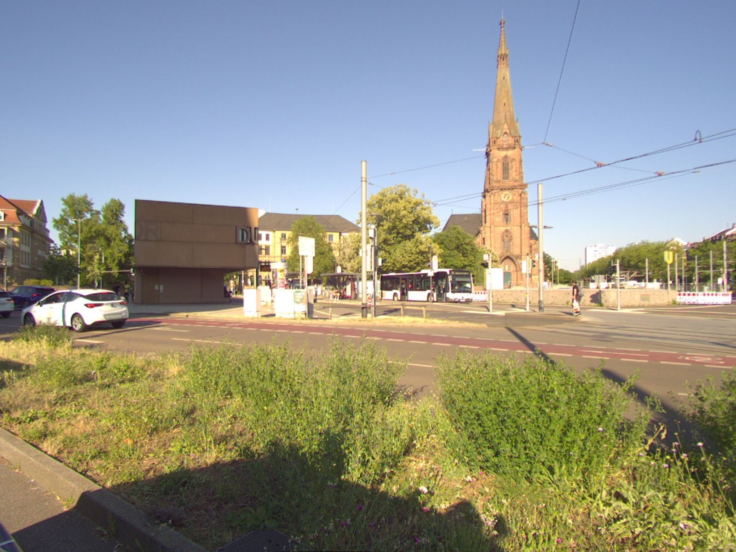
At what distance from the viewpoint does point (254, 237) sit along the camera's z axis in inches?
1427

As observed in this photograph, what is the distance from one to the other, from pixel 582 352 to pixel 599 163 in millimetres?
7513

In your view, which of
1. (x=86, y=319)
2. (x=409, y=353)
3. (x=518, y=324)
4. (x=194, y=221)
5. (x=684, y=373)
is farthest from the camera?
(x=194, y=221)

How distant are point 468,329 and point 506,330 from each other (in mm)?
1261

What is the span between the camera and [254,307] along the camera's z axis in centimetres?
2168

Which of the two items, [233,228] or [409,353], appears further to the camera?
[233,228]

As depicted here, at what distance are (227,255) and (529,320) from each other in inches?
884

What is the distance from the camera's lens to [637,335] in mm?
15536

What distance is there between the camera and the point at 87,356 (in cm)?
914

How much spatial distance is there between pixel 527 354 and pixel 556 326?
9063 mm

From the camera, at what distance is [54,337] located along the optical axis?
9.47m

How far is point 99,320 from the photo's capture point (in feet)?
48.3

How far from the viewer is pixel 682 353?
11.1 m

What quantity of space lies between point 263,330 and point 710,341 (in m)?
13.4

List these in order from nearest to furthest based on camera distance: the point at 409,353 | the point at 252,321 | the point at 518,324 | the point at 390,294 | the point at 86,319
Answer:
the point at 409,353 < the point at 86,319 < the point at 252,321 < the point at 518,324 < the point at 390,294

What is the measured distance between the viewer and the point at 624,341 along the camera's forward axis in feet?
45.0

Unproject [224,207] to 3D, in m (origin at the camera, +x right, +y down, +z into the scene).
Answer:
(-11.15, -5.15, 34.85)

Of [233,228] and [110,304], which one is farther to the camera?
[233,228]

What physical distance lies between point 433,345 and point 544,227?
17.7m

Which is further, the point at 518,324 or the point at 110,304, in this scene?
the point at 518,324

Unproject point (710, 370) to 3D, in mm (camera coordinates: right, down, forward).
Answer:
(6081, 1632, 8699)

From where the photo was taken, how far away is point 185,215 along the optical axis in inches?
1319

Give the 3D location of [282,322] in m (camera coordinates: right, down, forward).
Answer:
(-3.46, 1.80, 18.27)
